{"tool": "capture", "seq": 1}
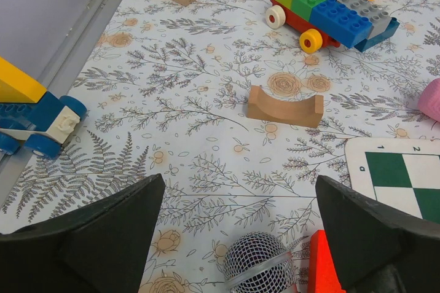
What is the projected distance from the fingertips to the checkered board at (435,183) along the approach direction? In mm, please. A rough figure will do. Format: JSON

{"value_mm": 52}

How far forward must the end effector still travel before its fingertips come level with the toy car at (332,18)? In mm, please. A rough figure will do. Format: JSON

{"value_mm": 223}

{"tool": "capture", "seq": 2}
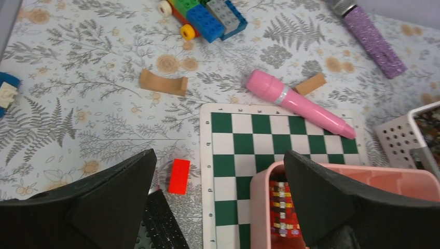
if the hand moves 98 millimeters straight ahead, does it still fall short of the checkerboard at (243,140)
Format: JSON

{"value": true}

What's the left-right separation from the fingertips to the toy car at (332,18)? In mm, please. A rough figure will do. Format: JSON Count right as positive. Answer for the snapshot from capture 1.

{"right_mm": 106}

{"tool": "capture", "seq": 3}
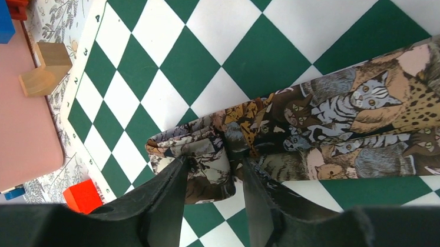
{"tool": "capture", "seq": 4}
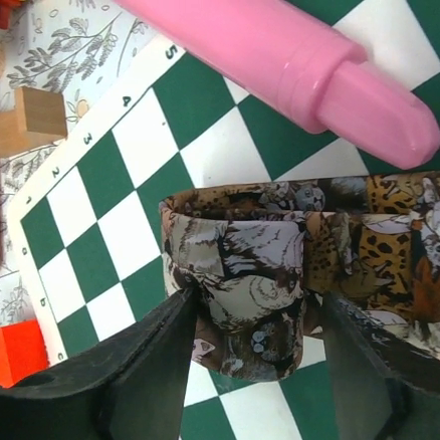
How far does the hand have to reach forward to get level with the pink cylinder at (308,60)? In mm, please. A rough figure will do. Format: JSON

{"value_mm": 45}

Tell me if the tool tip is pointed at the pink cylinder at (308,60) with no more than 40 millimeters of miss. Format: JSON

{"value": false}

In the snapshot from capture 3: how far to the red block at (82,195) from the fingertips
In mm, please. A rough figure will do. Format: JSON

{"value_mm": 197}

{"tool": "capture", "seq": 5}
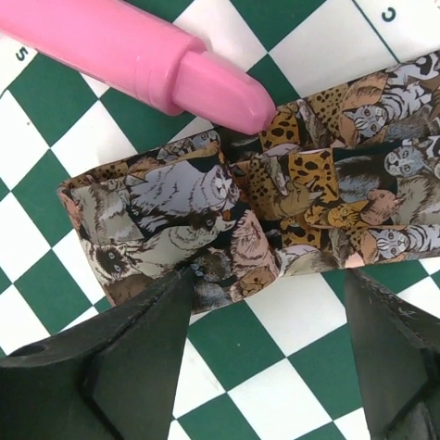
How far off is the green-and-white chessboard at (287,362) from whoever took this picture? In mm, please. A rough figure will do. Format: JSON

{"value_mm": 184}

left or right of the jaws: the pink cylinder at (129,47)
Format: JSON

{"value": "left"}

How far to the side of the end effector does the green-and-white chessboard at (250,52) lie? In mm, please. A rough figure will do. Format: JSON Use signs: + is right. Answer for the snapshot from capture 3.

{"right_mm": 19}

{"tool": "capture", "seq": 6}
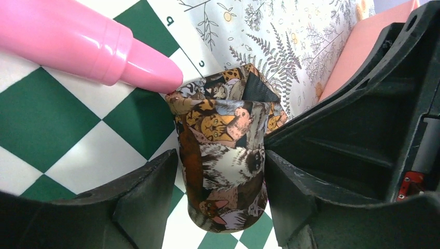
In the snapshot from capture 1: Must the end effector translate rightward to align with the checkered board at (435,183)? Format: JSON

{"value": true}

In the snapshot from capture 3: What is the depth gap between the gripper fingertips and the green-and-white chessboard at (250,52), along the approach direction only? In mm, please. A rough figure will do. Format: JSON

{"value_mm": 39}

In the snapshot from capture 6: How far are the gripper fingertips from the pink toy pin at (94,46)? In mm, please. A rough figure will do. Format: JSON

{"value_mm": 92}

